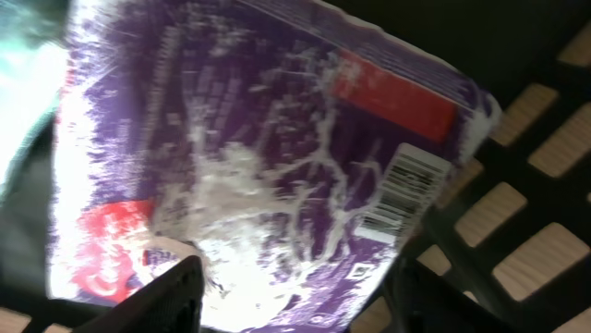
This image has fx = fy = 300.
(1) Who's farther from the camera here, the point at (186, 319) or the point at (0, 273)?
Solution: point at (0, 273)
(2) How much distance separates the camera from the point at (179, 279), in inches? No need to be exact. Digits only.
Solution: 3
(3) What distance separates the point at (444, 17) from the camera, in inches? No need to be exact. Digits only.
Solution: 5
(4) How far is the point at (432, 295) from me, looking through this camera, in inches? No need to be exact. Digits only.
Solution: 3
